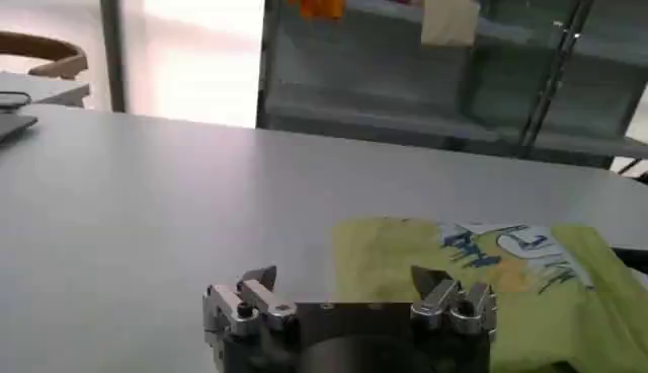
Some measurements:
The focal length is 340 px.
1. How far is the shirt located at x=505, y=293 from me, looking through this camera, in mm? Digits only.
236
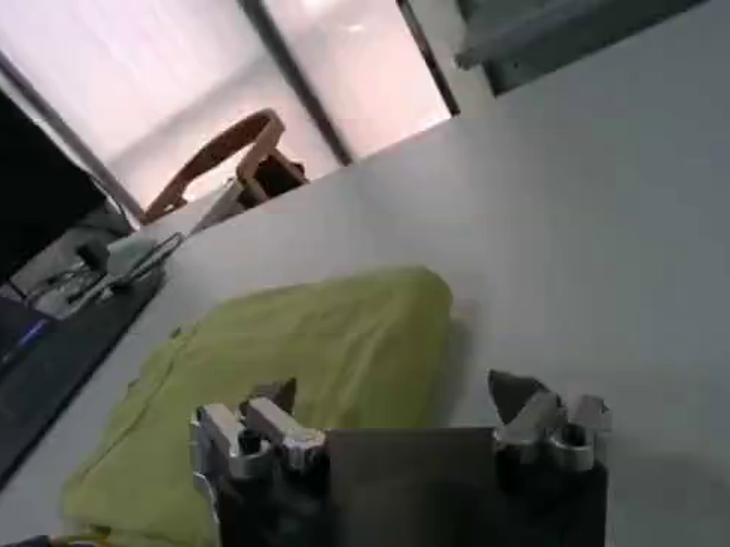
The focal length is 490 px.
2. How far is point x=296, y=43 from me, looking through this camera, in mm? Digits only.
1725
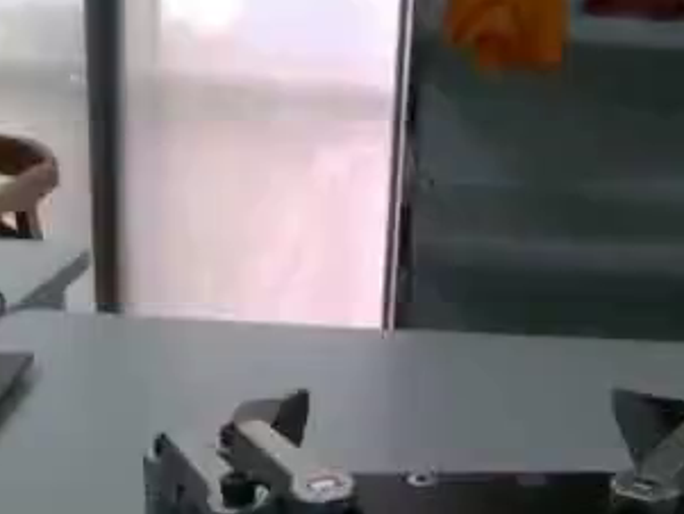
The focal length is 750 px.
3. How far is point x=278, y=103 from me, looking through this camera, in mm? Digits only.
1737
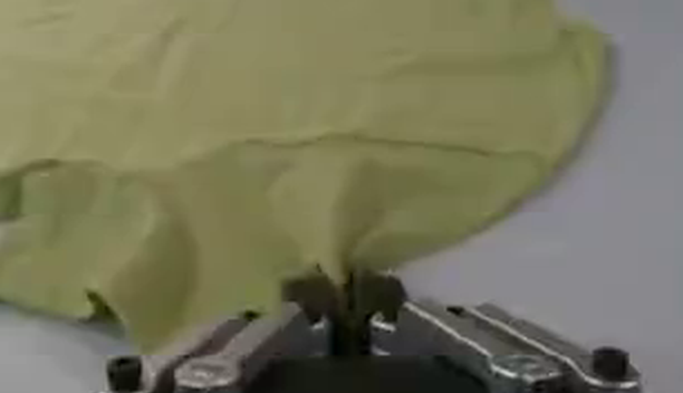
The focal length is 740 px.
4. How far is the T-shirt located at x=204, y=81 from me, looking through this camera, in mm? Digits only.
363
